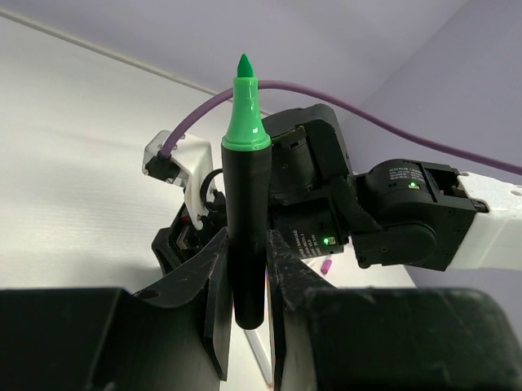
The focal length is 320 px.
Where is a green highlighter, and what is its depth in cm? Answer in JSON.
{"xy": [245, 142], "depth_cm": 9.9}
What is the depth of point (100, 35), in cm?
54.7
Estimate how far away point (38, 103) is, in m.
0.393
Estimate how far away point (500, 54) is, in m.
0.700
